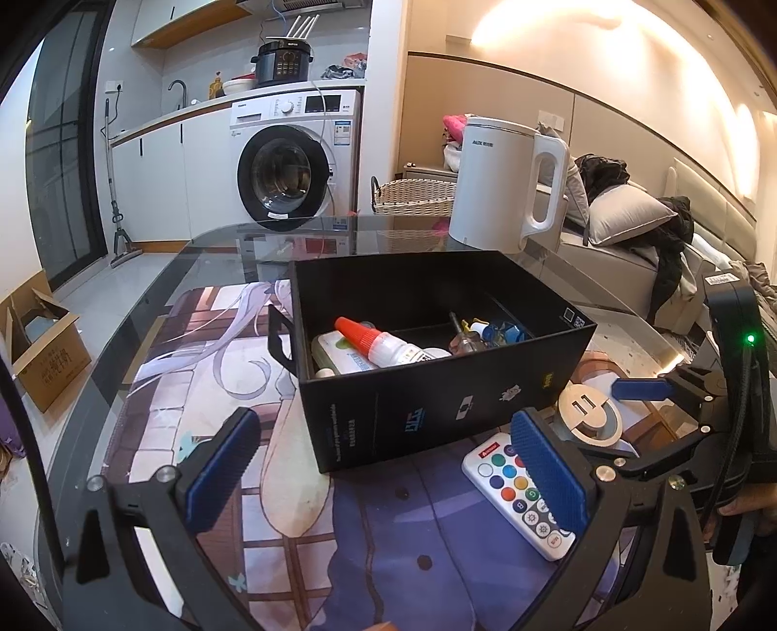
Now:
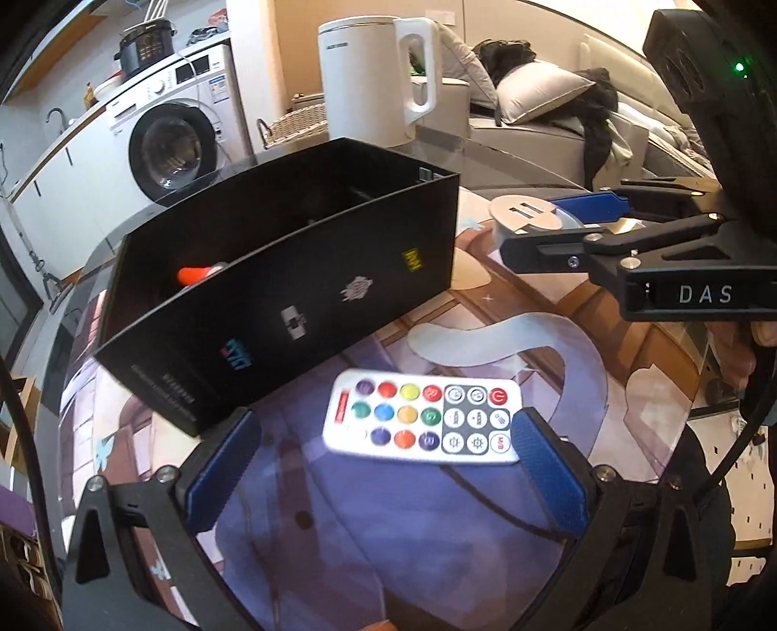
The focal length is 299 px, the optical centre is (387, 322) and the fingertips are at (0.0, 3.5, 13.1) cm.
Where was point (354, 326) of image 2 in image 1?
[483, 420]
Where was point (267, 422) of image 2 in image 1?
[405, 478]
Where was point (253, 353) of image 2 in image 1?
[424, 422]
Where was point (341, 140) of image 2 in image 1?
[493, 253]
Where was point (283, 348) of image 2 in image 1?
[440, 423]
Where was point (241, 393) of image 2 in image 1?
[390, 450]
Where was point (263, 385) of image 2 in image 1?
[408, 447]
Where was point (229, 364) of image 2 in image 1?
[405, 426]
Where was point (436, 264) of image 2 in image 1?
[555, 386]
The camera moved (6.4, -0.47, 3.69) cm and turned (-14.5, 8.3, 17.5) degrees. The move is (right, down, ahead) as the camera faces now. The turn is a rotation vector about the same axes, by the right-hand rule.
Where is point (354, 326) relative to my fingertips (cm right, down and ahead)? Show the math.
In image 1: (483, 420)
Lens distortion: too large to triangulate
Estimated depth: about 15.0 cm
Right of the camera = (x - centre x) * depth / focal length = (354 - 387) * 15.0 / 299 = -1.7 cm
Down from the camera = (y - centre y) * depth / focal length = (326 - 322) * 15.0 / 299 = 0.2 cm
From the fingertips = (right, down, depth) - fingertips = (-1.7, 0.2, 15.0) - (0.0, 3.5, 13.1) = (-1.7, -3.3, 1.9) cm
Between the fingers? no
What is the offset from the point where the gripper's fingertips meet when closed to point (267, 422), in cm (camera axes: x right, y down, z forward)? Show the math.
In image 1: (405, 478)
Lens distortion: too large to triangulate
Estimated depth: about 13.1 cm
Right of the camera: about -5.8 cm
Down from the camera: about 4.8 cm
From the fingertips = (right, down, depth) - fingertips = (-5.8, 4.8, 13.1) - (0.0, 3.5, 13.1) = (-5.8, 1.3, 0.0) cm
Between the fingers? no
